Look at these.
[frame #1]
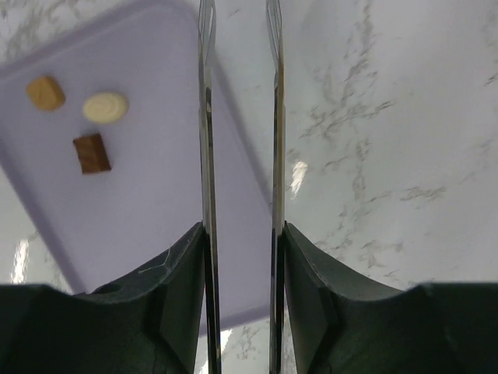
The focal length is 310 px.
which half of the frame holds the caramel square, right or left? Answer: left
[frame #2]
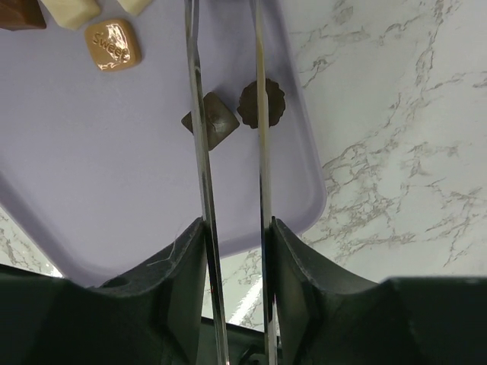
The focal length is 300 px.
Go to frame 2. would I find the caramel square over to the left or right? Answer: left
